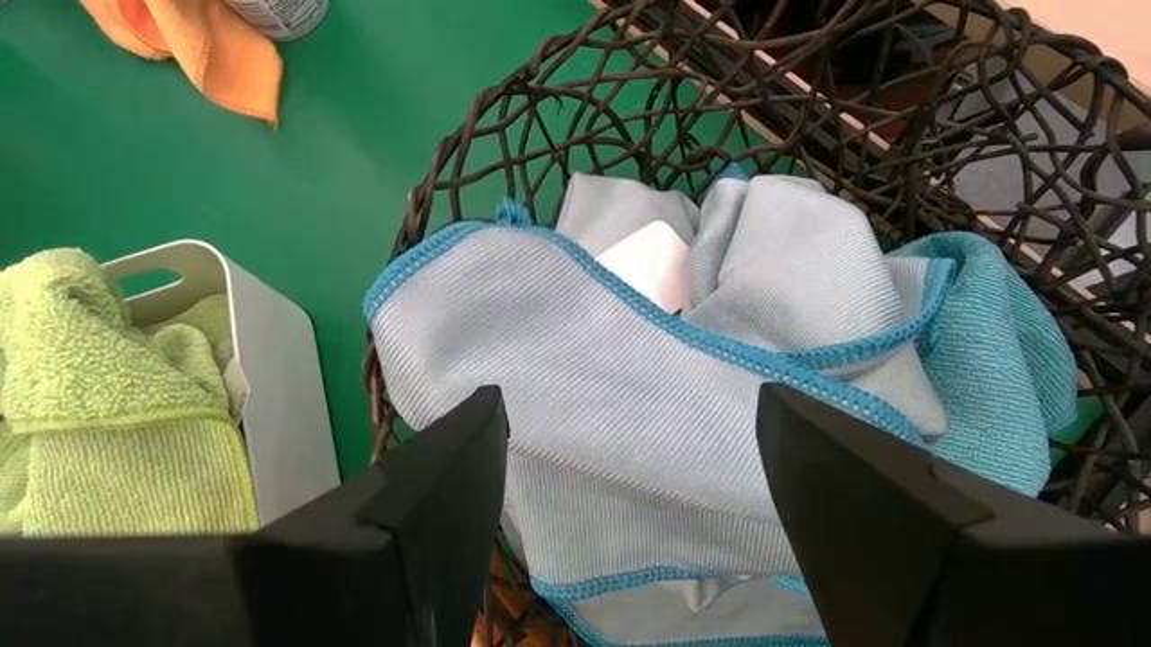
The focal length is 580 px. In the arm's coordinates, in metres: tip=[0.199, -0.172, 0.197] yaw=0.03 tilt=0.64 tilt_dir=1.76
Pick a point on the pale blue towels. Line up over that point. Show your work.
Pale blue towels: pixel (684, 387)
Spot straight below the gripper: (635, 442)
Error right in the picture ≈ 0.013 m
Error up in the picture ≈ 0.016 m
Picture right, in the arm's axes = (cos(yaw), sin(yaw)) = (cos(0.03), sin(0.03)) = (1.000, 0.030)
Picture up, in the arm's axes = (-sin(yaw), cos(yaw)) = (-0.030, 1.000)
Move = error right × picture right + error up × picture up = 0.013 × (1.000, 0.030) + 0.016 × (-0.030, 1.000) = (0.013, 0.016) m
Goal = tip + move = (0.199, -0.172) + (0.013, 0.016) = (0.212, -0.156) m
Length of the move = √(0.013² + 0.016²) = 0.021 m
Lined up before moving (within 0.02 m)? 0.021 ≥ 0.02, so no
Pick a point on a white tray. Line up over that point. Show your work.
White tray: pixel (270, 351)
Spot straight below the gripper: (635, 442)
Error right in the picture ≈ -0.171 m
Error up in the picture ≈ 0.049 m
Picture right, in the arm's axes = (cos(yaw), sin(yaw)) = (cos(0.03), sin(0.03)) = (1.000, 0.030)
Picture up, in the arm's axes = (-sin(yaw), cos(yaw)) = (-0.030, 1.000)
Move = error right × picture right + error up × picture up = -0.171 × (1.000, 0.030) + 0.049 × (-0.030, 1.000) = (-0.172, 0.044) m
Goal = tip + move = (0.199, -0.172) + (-0.172, 0.044) = (0.027, -0.128) m
Length of the move = √((-0.172)² + 0.044²) = 0.178 m
Lined up before moving (within 0.02 m)? 0.178 ≥ 0.02, so no
